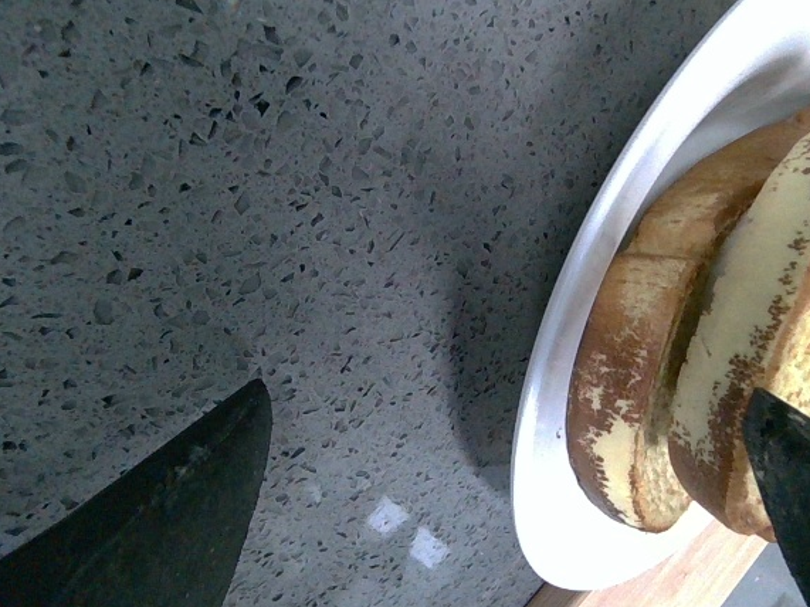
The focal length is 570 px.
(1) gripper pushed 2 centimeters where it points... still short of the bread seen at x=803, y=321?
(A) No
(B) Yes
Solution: A
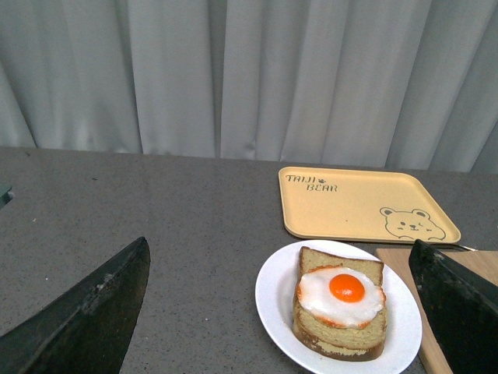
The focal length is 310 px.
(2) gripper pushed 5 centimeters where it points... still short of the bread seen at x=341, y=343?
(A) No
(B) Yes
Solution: B
